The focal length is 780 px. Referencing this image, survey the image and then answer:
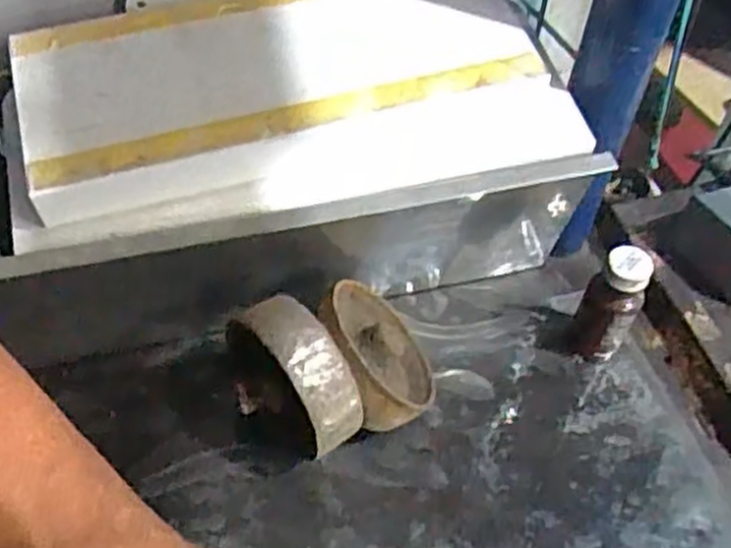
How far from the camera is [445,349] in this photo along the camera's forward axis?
1.825 ft

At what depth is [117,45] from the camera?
464 millimetres

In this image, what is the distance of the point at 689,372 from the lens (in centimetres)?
55.7

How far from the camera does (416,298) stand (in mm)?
580

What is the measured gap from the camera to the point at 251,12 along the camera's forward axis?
48.1cm

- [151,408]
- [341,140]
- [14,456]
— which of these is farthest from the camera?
[151,408]

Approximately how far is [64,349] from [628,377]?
1.283 ft

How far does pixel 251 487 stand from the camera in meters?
0.481

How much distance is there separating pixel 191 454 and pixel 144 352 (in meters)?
0.085

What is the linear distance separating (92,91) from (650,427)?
41.1 cm

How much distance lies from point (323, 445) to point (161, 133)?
199 millimetres

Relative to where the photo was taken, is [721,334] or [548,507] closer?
[548,507]

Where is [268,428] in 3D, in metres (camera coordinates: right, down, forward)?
(-0.064, 0.101, 0.501)

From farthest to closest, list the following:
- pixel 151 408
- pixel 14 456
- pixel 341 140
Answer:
pixel 151 408
pixel 341 140
pixel 14 456

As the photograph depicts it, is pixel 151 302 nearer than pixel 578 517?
No

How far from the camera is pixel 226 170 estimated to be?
43.5 cm

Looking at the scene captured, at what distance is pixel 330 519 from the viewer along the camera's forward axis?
0.471m

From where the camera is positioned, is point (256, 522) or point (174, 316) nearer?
point (256, 522)

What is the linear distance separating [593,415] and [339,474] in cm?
17.6

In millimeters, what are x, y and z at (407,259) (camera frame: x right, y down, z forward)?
(29, -10, 545)

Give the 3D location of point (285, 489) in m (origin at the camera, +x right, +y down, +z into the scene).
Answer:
(-0.050, 0.136, 0.481)

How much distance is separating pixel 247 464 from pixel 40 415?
18.4cm

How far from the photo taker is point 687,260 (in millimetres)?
586
